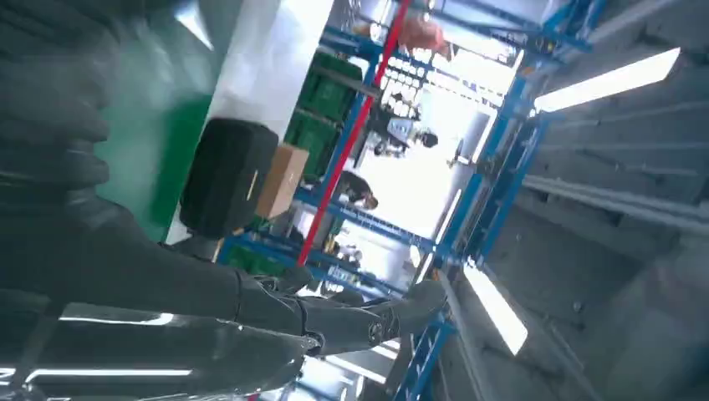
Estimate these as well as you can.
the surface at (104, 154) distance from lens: 48 centimetres
